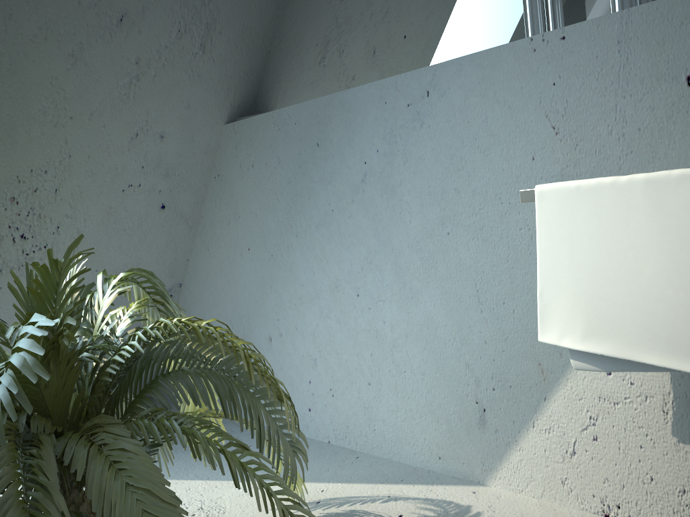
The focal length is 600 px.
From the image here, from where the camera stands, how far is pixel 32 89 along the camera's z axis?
1733mm

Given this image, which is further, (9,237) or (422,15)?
(9,237)

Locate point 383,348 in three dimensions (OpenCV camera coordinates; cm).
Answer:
(13, 29, 195)

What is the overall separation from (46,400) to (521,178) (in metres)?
1.20

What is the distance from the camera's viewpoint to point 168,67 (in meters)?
2.00

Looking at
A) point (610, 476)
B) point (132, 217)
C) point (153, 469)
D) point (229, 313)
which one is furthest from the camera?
point (229, 313)

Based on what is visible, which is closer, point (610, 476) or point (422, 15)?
point (610, 476)

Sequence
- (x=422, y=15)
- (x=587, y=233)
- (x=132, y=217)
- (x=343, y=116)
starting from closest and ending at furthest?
(x=587, y=233)
(x=422, y=15)
(x=343, y=116)
(x=132, y=217)

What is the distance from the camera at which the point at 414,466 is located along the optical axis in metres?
1.94

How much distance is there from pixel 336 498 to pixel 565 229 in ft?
3.51

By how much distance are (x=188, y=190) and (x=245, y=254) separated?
345 mm

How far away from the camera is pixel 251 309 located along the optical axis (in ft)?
7.85

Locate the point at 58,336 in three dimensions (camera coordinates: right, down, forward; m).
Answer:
(-0.53, 0.14, 1.10)

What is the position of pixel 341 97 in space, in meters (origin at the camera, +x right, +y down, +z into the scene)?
(-0.01, -0.51, 1.89)

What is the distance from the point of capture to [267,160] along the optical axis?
218cm

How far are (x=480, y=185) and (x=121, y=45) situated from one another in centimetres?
117

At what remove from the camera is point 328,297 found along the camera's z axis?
2.08 meters

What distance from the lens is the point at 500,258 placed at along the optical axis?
161 centimetres

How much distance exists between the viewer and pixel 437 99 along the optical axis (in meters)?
1.66

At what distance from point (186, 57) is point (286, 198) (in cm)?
58

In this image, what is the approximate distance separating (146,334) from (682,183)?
1084mm

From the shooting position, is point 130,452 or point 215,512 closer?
point 130,452

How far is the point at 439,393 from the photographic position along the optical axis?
1828mm
